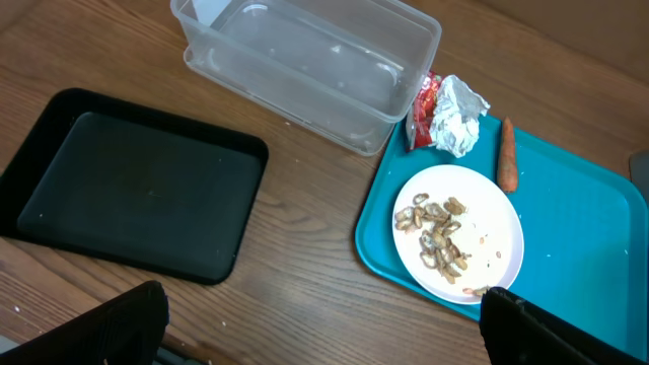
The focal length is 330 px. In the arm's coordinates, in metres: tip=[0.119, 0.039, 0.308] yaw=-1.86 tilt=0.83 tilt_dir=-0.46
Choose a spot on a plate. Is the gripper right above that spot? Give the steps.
Plate: at (488, 238)
Spot straight below the gripper: (274, 303)
Gap right in the picture ≈ 0.283 m
Gap up in the picture ≈ 0.085 m
Picture right, in the arm's axes = (cos(yaw), sin(yaw)) = (cos(-1.86), sin(-1.86)) = (-0.285, -0.958)
Picture up, in the arm's axes = (-sin(yaw), cos(yaw)) = (0.958, -0.285)
Move = gap right · picture right + gap up · picture up = 0.283 · (-0.285, -0.958) + 0.085 · (0.958, -0.285) = (0.001, -0.295) m
New position = tip + move = (0.119, 0.039) + (0.001, -0.295) = (0.120, -0.256) m
Distance to move = √(0.001² + (-0.295)²) = 0.295 m
Lined up (within 0.02 m)? 0.295 ≥ 0.02, so no
